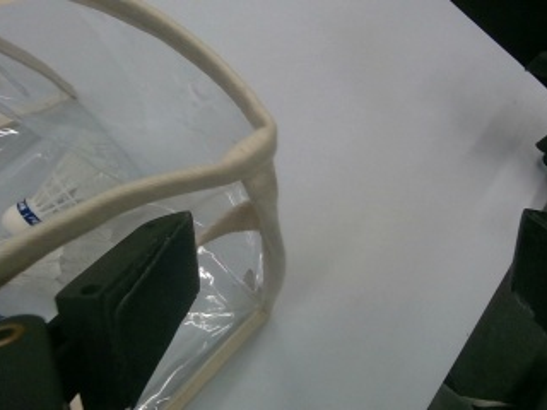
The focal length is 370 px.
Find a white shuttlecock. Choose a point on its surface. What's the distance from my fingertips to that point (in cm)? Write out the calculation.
Where the fingertips would meet: pixel (349, 229), depth ≈ 11.4 cm
White shuttlecock: pixel (55, 197), depth ≈ 24.3 cm
Ahead = object depth - fingertip depth = 24.3 - 11.4 = 12.9 cm
Right of the fingertips ≈ -18.3 cm
Down from the fingertips ≈ -1.3 cm
Straight-line distance = √(ahead² + right² + down²) = √(12.9² + (-18.3)² + (-1.3)²) = 22.4 cm
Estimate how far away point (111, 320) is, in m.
0.061
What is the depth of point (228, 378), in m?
0.264
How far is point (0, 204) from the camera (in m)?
0.262
